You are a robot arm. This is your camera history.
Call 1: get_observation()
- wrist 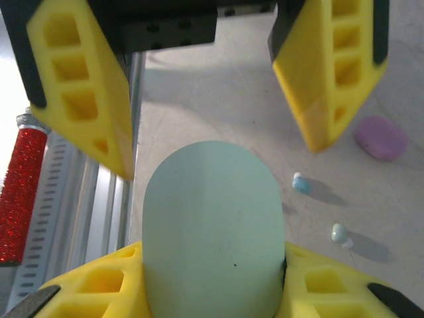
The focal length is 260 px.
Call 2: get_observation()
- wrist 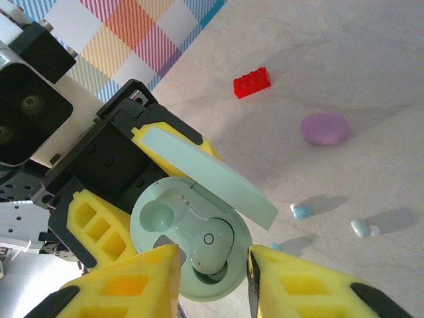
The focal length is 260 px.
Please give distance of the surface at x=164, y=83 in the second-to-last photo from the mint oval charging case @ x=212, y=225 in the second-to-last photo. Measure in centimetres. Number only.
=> 40.2
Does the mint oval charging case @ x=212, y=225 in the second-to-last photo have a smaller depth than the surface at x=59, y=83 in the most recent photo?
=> Yes.
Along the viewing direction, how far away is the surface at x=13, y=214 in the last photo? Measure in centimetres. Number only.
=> 35.6
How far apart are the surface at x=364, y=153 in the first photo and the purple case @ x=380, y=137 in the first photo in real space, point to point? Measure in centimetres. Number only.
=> 2.9
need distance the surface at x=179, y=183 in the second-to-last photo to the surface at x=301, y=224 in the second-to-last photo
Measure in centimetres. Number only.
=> 27.4
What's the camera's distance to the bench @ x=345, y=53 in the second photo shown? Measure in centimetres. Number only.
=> 40.1
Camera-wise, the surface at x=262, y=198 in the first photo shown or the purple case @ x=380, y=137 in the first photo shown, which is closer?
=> surface at x=262, y=198 in the first photo shown
